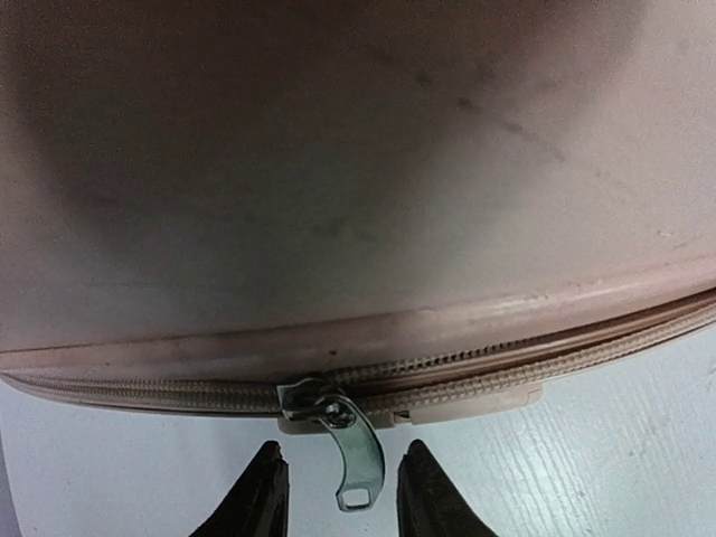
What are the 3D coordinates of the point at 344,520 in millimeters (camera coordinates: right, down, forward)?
(-2, 133, 166)

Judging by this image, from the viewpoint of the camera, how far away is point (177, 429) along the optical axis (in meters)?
0.202

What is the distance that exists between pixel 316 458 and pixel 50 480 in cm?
23.8

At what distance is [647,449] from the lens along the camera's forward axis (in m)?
0.140

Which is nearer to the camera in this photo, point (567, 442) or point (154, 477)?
point (567, 442)

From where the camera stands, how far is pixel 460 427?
0.171 meters

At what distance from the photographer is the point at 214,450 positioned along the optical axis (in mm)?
194

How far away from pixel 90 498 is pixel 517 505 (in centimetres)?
28.1

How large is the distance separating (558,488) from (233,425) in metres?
0.178

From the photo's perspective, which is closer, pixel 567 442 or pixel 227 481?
pixel 567 442

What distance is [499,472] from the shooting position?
0.158 metres

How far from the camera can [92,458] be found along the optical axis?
0.208 m

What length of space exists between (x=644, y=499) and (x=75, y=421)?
37.2 cm

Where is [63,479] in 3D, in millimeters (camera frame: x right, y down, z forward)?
(-223, 169, 206)

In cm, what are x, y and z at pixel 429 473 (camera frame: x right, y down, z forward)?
(1.8, 4.7, 7.5)

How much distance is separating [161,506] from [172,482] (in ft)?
0.068

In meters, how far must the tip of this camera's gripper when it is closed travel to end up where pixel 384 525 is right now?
0.107

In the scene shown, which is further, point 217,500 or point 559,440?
point 217,500

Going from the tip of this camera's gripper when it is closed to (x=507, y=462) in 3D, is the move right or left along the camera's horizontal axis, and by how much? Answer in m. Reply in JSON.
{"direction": "right", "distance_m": 0.079}

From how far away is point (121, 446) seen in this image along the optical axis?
206mm

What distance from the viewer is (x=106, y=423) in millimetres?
214

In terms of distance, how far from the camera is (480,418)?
17.0 centimetres

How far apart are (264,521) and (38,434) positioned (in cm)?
30.0

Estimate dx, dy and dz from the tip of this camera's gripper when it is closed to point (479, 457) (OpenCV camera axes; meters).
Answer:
(0.065, 0.042, 0.070)
